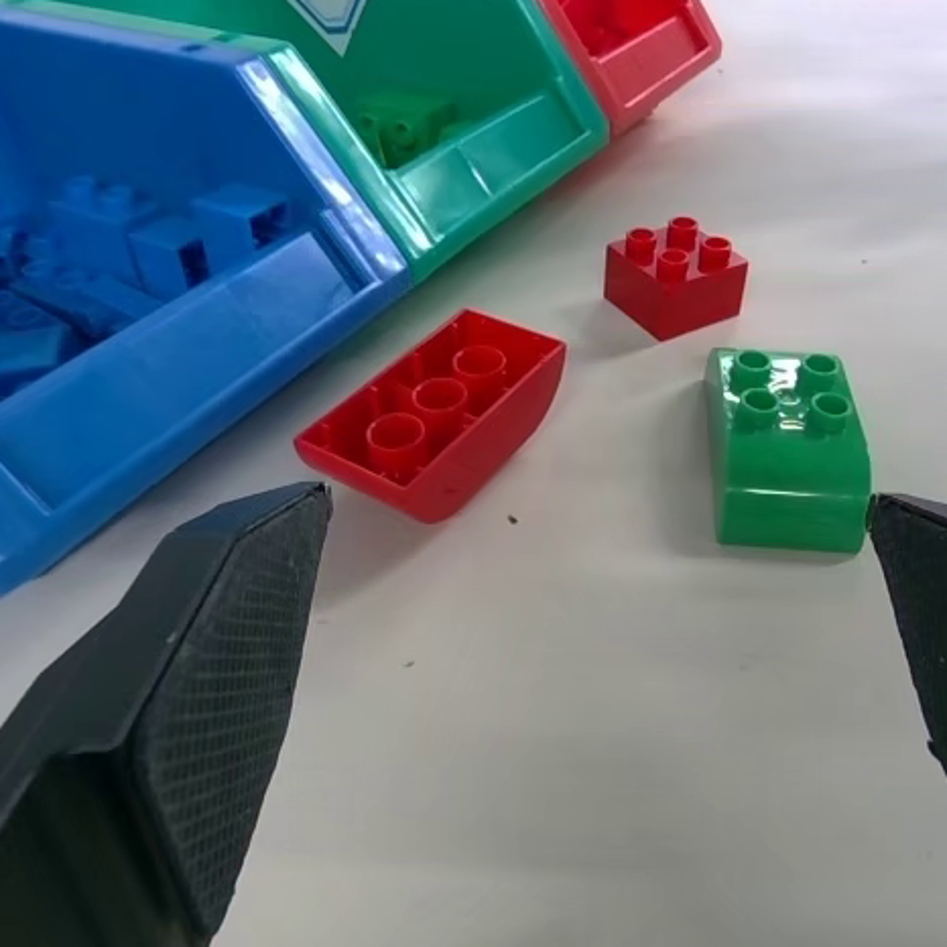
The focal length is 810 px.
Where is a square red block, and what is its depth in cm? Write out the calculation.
Location: (677, 279)
Edge pixels: (608, 299), (739, 254)
Apparent size = √((739 − 608)² + (299 − 254)²) = 139 px
Physical size ≈ 4.1 cm
Distance = focal length × physical size ÷ apparent size = 810 × 4.1 ÷ 139 = 23.9 cm
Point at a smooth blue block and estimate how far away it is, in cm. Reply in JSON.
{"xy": [244, 218], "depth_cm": 19.2}
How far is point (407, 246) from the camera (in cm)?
21.0
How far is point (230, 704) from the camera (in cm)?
7.1
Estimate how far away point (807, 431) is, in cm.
17.6
